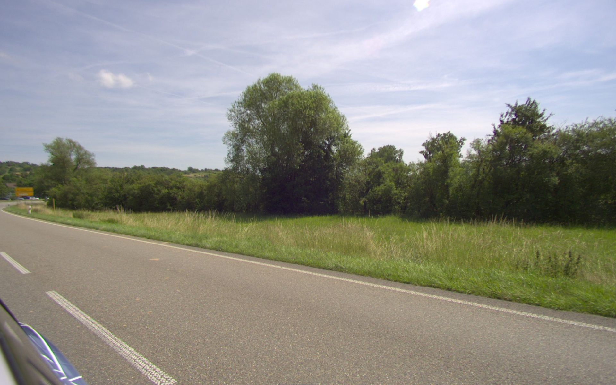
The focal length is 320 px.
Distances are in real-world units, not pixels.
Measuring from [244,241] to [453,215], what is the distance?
63.3 ft

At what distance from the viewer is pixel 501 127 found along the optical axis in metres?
25.6

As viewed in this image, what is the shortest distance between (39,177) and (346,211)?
74.2m

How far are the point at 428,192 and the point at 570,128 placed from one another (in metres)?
10.4

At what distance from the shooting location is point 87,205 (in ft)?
189

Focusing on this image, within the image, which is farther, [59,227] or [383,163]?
[383,163]

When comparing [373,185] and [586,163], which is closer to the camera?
[586,163]

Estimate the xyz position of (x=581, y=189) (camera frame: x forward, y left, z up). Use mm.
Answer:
(20603, -17937, 113)

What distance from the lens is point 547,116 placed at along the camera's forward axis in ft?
77.5

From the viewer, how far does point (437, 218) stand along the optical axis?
26159mm

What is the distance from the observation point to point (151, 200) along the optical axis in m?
48.9

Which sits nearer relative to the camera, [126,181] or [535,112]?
[535,112]

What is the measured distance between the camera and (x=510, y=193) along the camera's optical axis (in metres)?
23.7

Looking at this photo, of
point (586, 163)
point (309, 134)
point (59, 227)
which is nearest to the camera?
point (59, 227)

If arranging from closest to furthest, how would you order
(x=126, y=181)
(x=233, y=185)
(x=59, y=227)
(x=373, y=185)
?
(x=59, y=227), (x=373, y=185), (x=233, y=185), (x=126, y=181)

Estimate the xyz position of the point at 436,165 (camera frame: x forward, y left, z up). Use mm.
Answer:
(30469, -12658, 2401)

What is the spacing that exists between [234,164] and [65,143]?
215 ft

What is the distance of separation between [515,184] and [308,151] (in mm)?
19058

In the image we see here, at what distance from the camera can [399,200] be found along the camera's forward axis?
29641 millimetres

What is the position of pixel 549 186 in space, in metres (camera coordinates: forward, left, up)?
(21.88, -16.80, 0.35)

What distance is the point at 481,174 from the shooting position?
24.5 m

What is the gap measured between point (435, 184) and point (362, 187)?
7.92m

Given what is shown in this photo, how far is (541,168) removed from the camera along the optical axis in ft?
71.4
